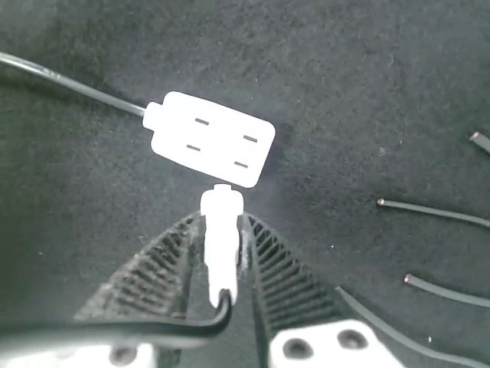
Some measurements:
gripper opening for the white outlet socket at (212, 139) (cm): 3
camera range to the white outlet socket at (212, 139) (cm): 15
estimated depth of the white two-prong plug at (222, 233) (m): 0.12
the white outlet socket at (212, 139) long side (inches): 2
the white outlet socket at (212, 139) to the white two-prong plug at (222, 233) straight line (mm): 45
